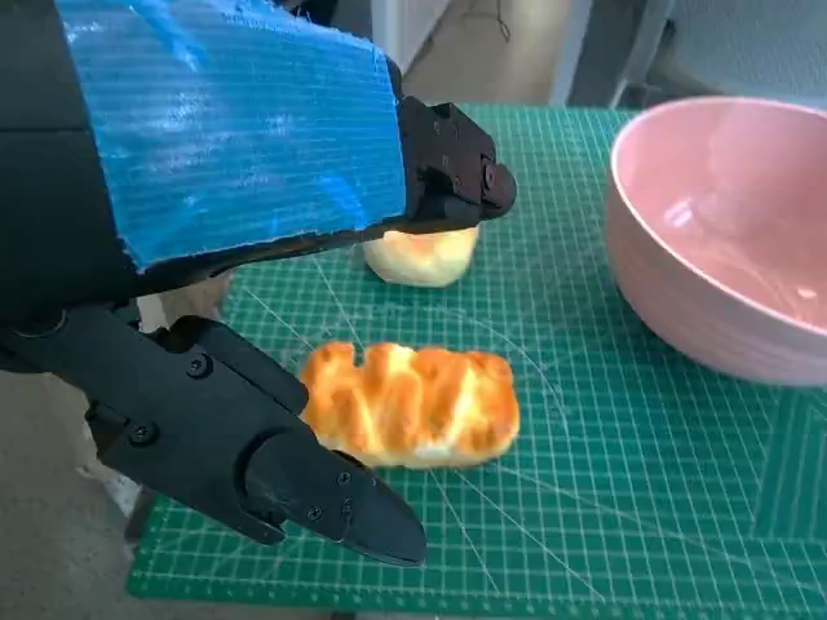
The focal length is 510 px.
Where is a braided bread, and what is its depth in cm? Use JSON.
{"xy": [414, 404], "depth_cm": 23.6}
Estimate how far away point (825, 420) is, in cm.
28.2
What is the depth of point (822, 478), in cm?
26.1
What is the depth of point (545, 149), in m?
0.443
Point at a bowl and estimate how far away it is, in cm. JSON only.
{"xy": [724, 233], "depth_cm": 34.7}
